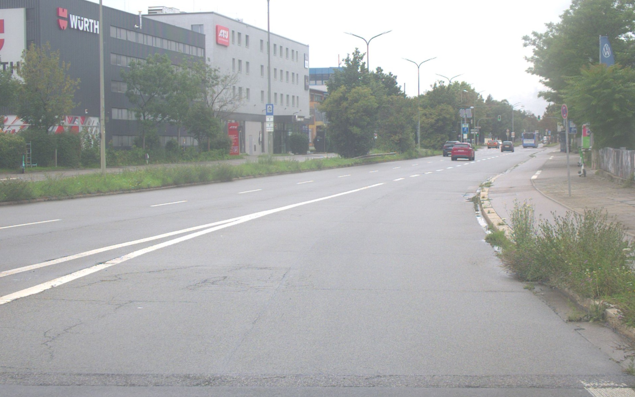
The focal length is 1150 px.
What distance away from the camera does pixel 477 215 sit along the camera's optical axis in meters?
28.0

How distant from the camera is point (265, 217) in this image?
26031 millimetres

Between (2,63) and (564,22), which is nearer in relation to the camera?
(2,63)

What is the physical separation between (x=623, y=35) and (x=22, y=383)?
6623 centimetres

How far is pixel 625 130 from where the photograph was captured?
45.1m

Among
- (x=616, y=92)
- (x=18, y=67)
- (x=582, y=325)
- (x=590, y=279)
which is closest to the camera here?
(x=582, y=325)

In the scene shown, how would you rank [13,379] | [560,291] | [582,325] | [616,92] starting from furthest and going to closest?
[616,92] > [560,291] > [582,325] > [13,379]

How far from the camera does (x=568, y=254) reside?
13.3 metres

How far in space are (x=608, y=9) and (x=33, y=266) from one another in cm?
5789

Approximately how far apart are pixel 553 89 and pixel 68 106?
3239cm

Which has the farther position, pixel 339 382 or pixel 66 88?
pixel 66 88

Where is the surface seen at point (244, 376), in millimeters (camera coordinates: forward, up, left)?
(8045, -1236, 511)

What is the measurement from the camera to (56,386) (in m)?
7.80

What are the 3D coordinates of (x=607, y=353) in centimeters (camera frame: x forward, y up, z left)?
(928, -124, -234)

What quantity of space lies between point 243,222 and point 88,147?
53.9 meters

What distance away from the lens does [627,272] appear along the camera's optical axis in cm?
1194

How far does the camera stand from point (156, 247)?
18355 mm

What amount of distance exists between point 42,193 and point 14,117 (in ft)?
121

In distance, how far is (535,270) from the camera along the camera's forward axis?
14716 mm

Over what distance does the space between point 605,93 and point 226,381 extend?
4018 centimetres

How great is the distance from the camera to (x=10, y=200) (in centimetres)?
3063

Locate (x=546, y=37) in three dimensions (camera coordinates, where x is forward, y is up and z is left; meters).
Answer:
(73.26, 10.18, -14.61)

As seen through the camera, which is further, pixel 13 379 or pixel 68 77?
pixel 68 77
